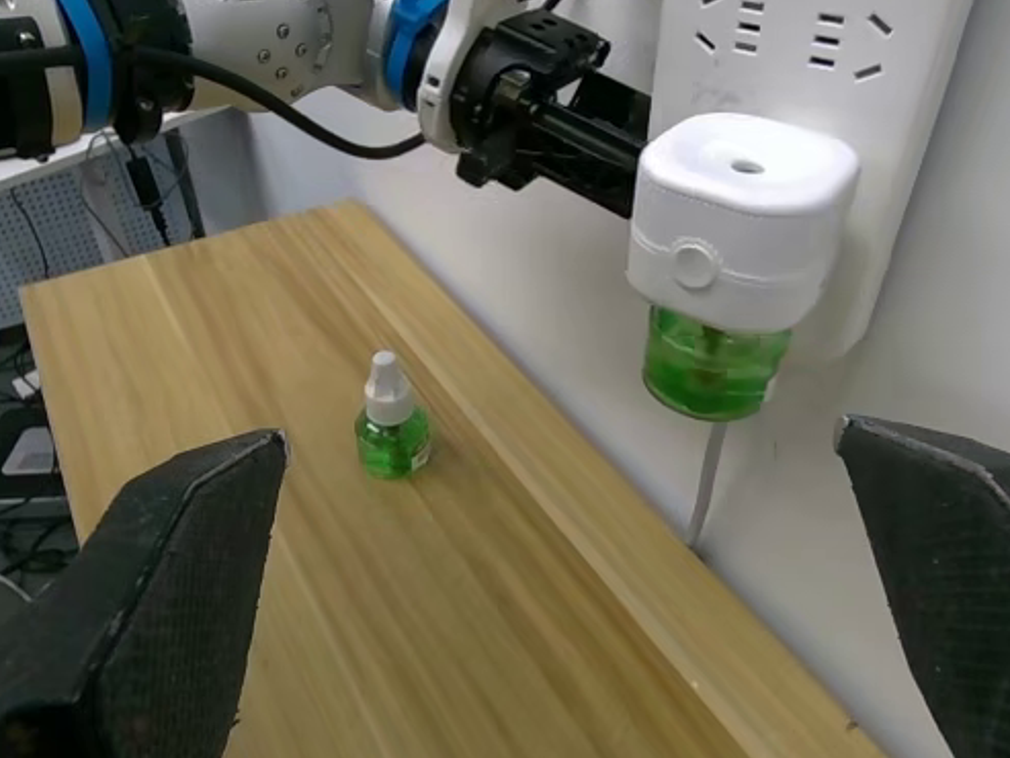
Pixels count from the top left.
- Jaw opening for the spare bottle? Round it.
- 4 cm wide.
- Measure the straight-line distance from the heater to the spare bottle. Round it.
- That's roughly 27 cm.
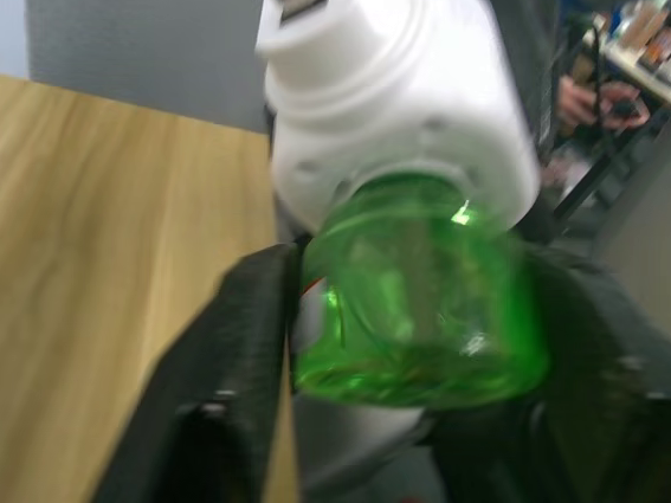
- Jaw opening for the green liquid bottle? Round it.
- 4 cm wide.
